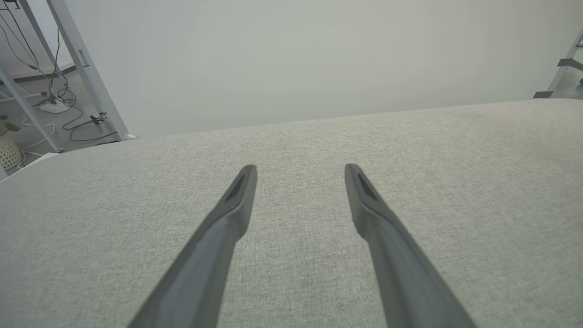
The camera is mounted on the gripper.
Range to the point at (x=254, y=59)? 49.3 cm
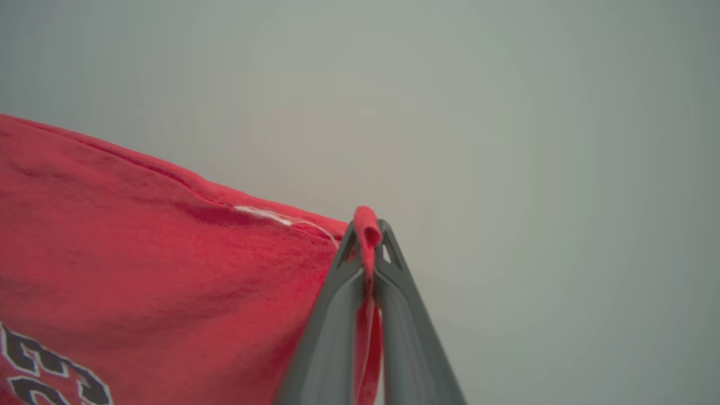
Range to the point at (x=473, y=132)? 28.1 cm
